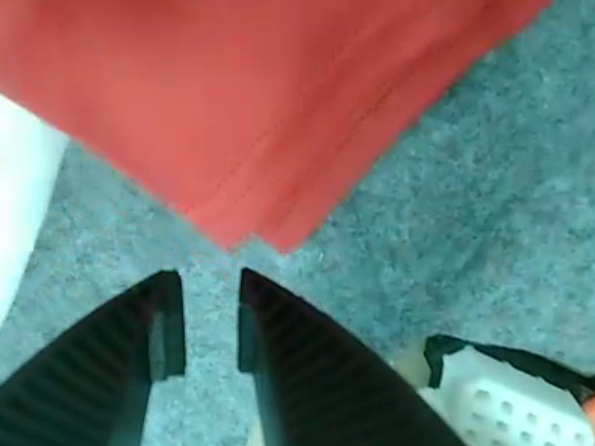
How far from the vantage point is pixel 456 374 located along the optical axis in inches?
9.30

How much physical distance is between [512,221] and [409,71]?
68 mm

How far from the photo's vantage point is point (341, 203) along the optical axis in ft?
0.662

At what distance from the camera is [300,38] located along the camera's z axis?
0.511 feet

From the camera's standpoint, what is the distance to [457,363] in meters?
0.237

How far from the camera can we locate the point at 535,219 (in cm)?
21.7

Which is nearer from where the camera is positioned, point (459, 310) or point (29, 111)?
point (29, 111)

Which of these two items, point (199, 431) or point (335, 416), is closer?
point (335, 416)

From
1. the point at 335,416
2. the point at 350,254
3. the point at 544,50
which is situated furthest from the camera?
the point at 350,254

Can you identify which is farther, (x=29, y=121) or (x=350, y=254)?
(x=350, y=254)

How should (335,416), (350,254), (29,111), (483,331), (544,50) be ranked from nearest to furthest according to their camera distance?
(335,416) < (29,111) < (544,50) < (350,254) < (483,331)

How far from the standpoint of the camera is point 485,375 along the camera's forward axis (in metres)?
0.231

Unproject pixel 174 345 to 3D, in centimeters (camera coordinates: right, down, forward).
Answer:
(-2.2, 2.2, 12.4)

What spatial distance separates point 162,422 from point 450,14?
15.9 cm

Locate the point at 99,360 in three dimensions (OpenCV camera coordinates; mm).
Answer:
(-31, 21, 104)

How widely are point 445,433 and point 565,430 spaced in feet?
0.571

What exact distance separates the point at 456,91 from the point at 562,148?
3.9 cm

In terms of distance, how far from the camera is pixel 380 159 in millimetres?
197

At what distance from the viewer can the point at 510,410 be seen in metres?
0.235

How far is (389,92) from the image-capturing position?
17.2cm

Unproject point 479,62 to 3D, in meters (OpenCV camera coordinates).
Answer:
(0.048, -0.043, 0.186)

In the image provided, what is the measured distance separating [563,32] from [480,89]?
0.082ft

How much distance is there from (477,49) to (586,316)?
11.0cm
